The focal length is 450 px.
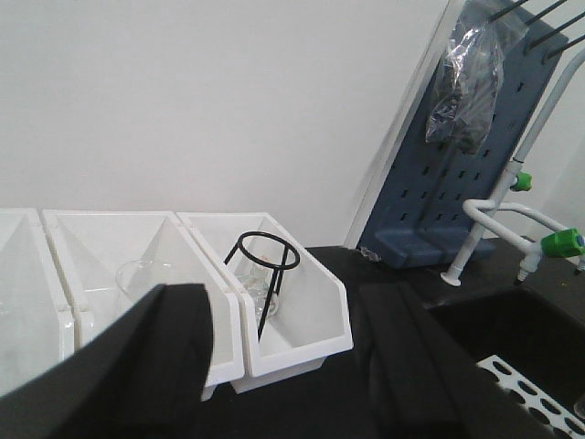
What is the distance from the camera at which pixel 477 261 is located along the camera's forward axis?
1.09 meters

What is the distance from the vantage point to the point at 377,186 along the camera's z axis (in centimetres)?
88.9

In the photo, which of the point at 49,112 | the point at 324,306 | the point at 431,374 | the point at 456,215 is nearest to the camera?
the point at 431,374

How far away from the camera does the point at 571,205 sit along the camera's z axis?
4.271 feet

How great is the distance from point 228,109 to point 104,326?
32.1cm

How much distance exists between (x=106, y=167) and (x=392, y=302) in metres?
0.53

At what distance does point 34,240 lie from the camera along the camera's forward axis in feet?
1.46

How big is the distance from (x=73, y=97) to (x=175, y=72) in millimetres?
123

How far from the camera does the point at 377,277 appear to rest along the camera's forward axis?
0.86m

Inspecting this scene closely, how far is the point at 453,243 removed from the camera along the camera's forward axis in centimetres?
101.4

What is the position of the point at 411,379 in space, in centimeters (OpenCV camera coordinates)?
(2.4, 3.1, 7.9)

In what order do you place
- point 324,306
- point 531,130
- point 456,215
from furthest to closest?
point 456,215 > point 531,130 > point 324,306

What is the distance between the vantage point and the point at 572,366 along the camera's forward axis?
95.4 cm

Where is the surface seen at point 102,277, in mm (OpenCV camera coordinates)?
(-208, 93, 552)

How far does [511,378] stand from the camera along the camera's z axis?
88.1 cm

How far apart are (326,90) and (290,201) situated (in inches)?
7.95

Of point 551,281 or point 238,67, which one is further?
point 551,281

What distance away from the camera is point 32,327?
15.20 inches

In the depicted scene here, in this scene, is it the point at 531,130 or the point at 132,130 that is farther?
the point at 531,130

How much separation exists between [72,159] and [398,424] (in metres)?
0.55

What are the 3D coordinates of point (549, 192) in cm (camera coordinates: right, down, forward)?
(82.0, -2.6, 134.1)

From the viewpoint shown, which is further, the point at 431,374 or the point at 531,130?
the point at 531,130
